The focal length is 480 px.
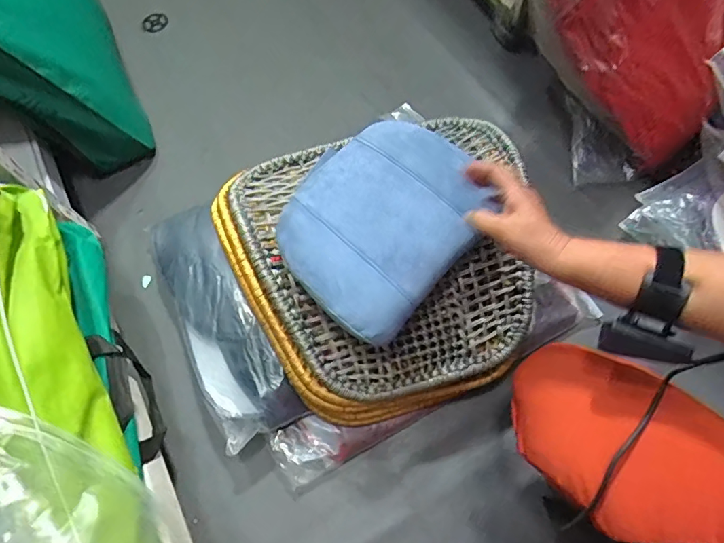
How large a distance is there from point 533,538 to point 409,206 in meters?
0.501

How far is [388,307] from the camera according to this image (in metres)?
0.565

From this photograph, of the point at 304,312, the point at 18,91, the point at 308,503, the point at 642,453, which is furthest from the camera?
the point at 18,91

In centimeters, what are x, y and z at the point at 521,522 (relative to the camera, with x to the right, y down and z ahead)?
(22.8, 36.0, 68.0)

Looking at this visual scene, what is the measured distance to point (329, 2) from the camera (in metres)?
1.182

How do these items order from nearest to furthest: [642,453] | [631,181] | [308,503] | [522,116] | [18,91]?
[642,453], [308,503], [18,91], [631,181], [522,116]

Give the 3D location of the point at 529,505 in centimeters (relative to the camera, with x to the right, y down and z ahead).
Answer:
(24.3, 34.0, 69.0)

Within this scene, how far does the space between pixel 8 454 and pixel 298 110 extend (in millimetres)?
880

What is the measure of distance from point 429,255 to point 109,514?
1.449 feet

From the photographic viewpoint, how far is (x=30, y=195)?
2.177 feet

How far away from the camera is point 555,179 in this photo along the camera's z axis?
88.6cm

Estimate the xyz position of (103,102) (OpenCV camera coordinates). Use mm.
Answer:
(-475, -311, 872)

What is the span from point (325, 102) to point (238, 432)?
731mm

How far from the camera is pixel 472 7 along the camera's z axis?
1180 mm

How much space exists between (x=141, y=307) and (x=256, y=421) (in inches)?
13.28

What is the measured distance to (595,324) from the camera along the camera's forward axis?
790mm

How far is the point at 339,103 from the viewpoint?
106.4cm

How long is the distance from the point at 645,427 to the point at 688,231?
449 mm

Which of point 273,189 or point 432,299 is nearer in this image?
point 432,299

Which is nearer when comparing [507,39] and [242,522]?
[242,522]

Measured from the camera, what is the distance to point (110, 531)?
480mm

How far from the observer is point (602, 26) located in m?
0.736

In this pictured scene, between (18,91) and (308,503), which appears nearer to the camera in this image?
(308,503)
